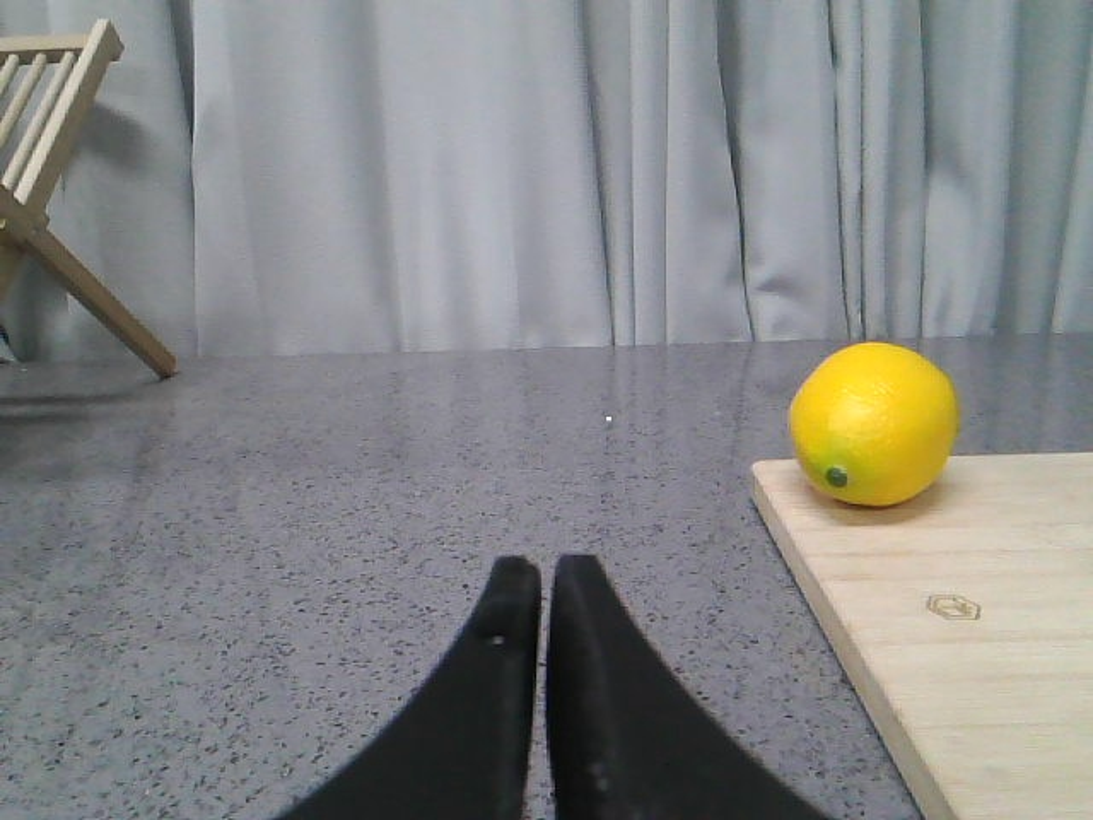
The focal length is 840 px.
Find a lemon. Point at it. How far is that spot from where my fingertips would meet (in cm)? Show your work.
Where the fingertips would meet: at (544, 615), depth ≈ 11.6 cm
Lemon: at (871, 422), depth ≈ 34.6 cm
Ahead = object depth - fingertip depth = 34.6 - 11.6 = 23.0 cm
Right of the fingertips ≈ 13.3 cm
Down from the fingertips ≈ -1.4 cm
Straight-line distance = √(ahead² + right² + down²) = √(23.0² + 13.3² + (-1.4)²) = 26.6 cm
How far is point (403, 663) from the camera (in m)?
0.307
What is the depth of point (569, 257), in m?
0.733
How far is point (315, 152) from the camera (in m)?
0.706
